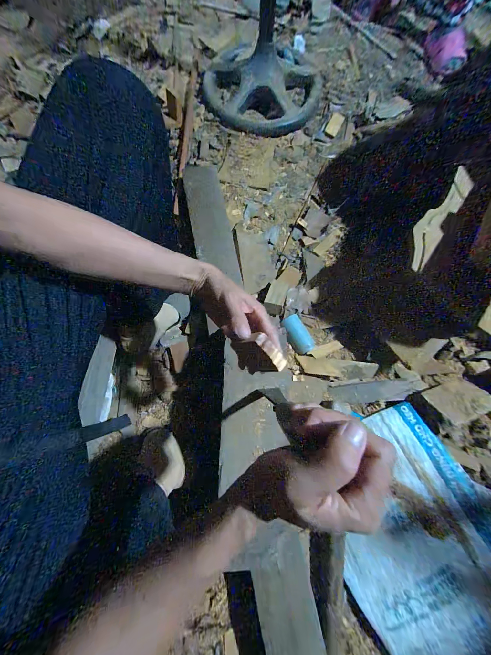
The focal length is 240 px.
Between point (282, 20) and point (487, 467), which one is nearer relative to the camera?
point (487, 467)

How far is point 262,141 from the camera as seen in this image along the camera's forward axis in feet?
2.41

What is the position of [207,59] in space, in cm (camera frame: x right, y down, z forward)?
(-12.2, -85.1, 75.9)

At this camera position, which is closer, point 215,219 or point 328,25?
point 215,219

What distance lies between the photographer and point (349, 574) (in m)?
0.44

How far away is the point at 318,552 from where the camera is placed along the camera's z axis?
45.3 centimetres

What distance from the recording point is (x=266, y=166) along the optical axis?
2.358ft

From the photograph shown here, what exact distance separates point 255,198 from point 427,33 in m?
0.95

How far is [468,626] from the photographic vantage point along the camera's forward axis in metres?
0.39

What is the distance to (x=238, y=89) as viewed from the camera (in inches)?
29.67

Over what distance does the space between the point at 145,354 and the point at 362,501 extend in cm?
51.6

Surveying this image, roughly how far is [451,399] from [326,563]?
16.82 inches

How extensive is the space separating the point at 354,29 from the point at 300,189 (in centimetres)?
70.4

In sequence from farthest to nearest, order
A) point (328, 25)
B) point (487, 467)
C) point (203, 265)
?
point (328, 25)
point (487, 467)
point (203, 265)

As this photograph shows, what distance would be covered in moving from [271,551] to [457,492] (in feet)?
1.27

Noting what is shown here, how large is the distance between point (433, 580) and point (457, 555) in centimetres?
6.1

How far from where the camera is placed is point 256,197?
27.18 inches

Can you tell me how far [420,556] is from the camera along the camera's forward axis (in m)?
0.43

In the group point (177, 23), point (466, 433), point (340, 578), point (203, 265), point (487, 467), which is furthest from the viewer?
point (177, 23)

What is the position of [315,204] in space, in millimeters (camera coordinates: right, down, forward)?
(212, -373, 724)

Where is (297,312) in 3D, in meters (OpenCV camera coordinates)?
(0.135, -0.039, 0.622)

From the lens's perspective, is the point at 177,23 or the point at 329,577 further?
the point at 177,23

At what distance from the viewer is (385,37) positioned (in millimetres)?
874
